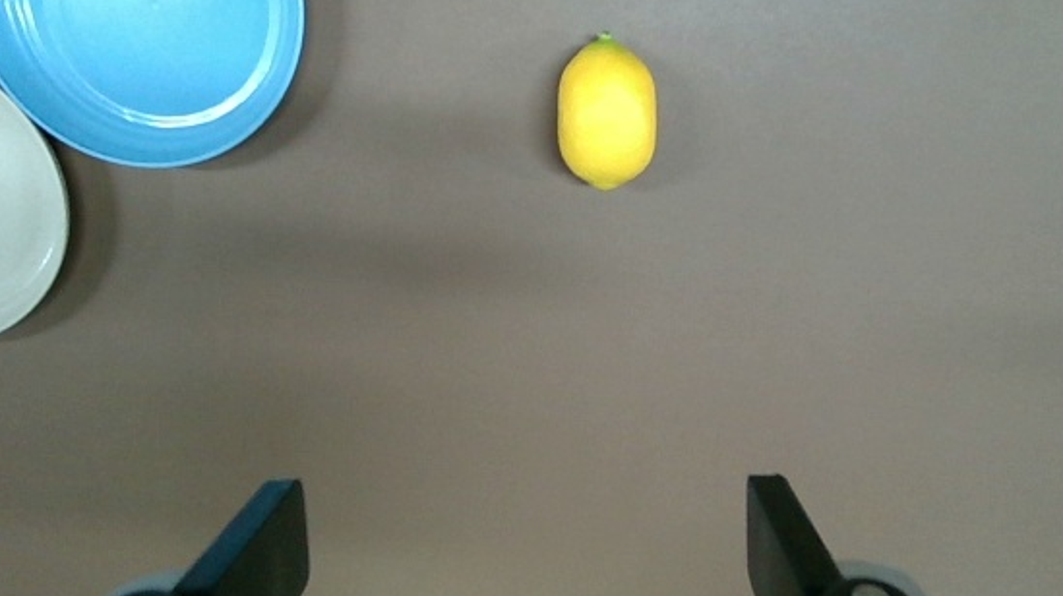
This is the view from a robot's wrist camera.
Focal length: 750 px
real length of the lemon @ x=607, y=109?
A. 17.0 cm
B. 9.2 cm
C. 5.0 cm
B. 9.2 cm

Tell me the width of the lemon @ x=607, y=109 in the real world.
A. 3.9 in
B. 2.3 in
B. 2.3 in

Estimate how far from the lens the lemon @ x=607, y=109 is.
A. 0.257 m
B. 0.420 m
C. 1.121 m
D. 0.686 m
B. 0.420 m

